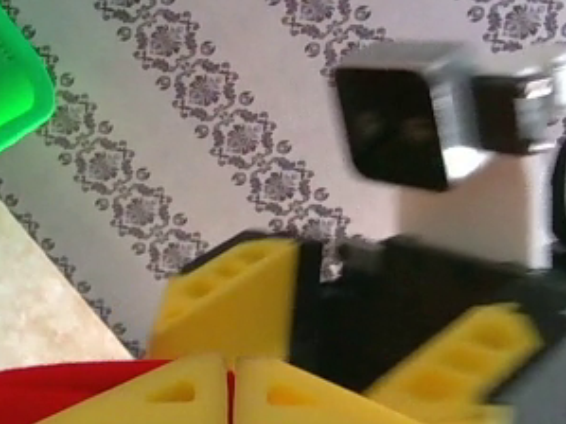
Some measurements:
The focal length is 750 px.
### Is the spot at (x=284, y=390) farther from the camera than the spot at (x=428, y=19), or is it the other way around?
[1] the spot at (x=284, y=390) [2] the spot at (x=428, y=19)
[2] the spot at (x=428, y=19)

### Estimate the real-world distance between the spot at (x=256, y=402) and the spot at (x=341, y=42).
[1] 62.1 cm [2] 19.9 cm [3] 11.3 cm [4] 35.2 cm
[1] 62.1 cm

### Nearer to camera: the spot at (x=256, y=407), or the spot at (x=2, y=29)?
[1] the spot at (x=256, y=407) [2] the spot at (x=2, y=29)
[1] the spot at (x=256, y=407)

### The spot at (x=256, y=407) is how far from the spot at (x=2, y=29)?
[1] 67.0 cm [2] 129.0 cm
[1] 67.0 cm

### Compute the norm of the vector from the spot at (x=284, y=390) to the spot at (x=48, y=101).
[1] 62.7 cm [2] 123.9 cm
[1] 62.7 cm

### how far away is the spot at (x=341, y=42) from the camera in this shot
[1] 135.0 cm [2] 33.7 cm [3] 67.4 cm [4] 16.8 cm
[3] 67.4 cm

